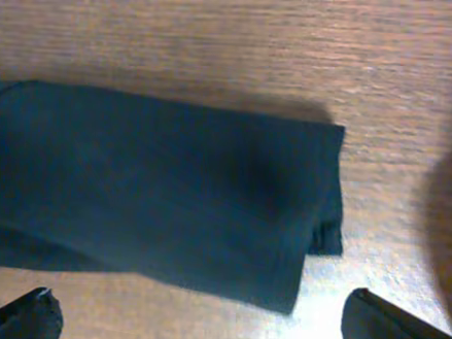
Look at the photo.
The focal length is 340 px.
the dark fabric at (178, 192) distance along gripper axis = 5 cm
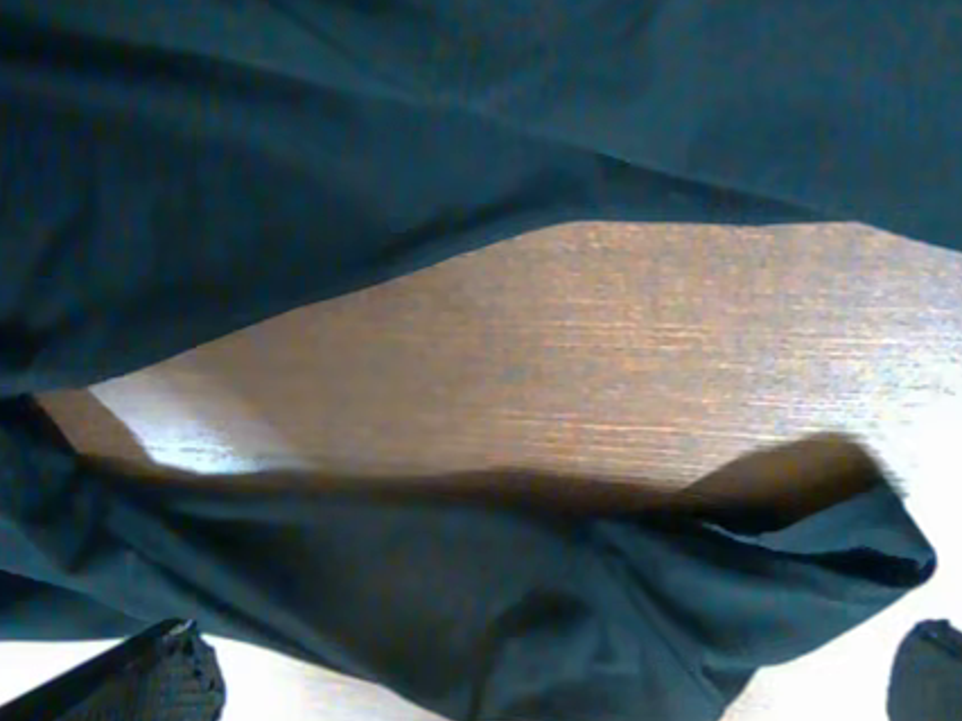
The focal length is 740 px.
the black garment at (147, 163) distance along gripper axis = 21 cm
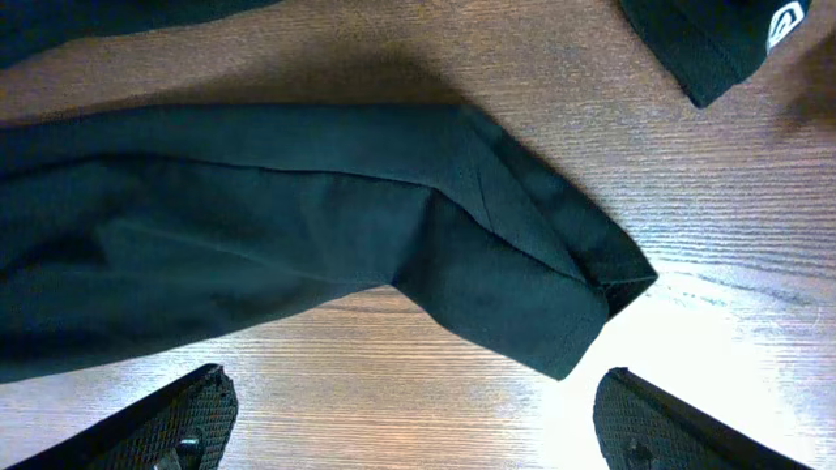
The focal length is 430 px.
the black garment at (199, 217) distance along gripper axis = 11 cm
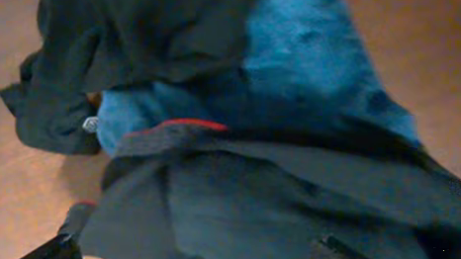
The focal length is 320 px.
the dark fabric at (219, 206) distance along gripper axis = 9 cm
